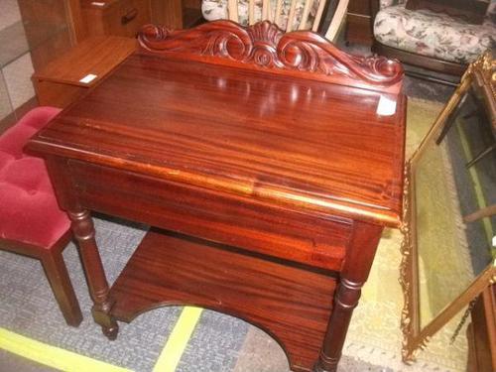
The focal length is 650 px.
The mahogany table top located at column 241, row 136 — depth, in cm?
I'd estimate 161 cm.
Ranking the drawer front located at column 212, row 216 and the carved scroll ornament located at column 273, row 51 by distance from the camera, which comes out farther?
The carved scroll ornament is further away.
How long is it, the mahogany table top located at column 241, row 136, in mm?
That's around 853 mm.
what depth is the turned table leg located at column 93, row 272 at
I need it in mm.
1901 mm, roughly.
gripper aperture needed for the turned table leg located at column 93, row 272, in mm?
About 51 mm, judging by the image.
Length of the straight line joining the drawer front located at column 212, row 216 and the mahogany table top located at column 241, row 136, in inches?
About 8 in, straight-line.
